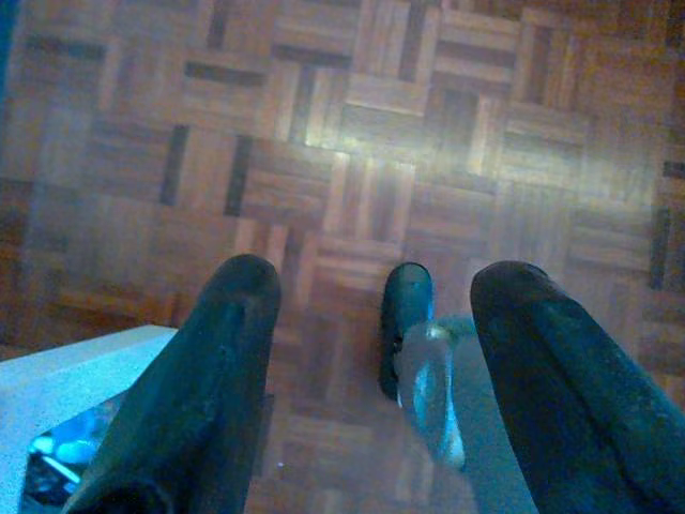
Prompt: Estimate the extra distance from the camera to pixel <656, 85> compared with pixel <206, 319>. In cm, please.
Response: 60.8 cm

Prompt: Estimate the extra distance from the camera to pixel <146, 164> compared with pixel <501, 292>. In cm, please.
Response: 56.6 cm

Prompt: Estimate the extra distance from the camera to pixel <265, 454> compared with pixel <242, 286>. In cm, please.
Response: 56.4 cm

